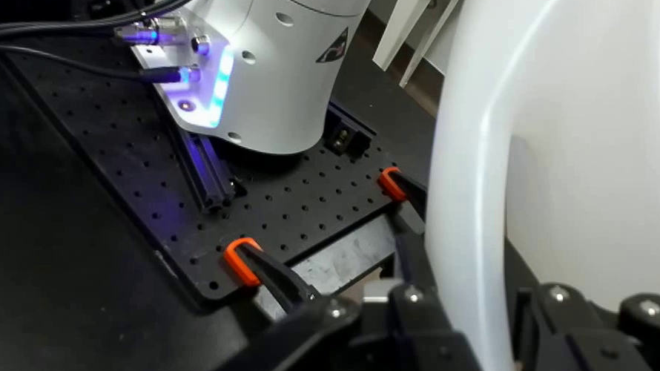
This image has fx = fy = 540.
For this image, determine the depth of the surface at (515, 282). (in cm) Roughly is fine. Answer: 14
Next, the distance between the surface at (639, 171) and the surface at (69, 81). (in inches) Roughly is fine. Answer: 19
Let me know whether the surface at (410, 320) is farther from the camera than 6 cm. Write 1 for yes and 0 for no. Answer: 1
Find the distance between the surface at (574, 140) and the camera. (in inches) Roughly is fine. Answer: 7
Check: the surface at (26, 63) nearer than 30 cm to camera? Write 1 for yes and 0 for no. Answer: 0
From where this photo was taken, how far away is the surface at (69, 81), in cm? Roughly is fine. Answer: 51
